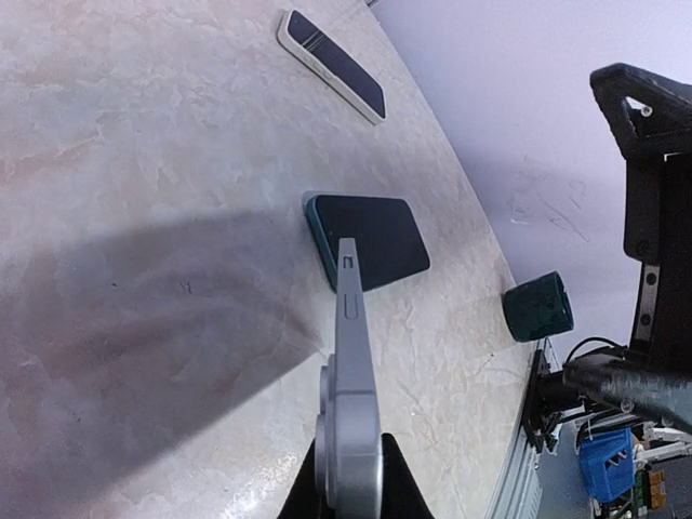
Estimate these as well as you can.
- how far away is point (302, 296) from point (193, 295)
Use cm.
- 7 cm or so.
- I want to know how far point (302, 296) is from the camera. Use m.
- Point (302, 296) sits about 0.22 m away.
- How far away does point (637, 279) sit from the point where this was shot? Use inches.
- Somewhere near 22 in.
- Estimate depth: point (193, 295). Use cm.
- Depth: 17 cm.
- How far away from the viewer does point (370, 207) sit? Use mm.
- Point (370, 207) sits about 303 mm away.
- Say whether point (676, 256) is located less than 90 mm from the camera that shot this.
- no
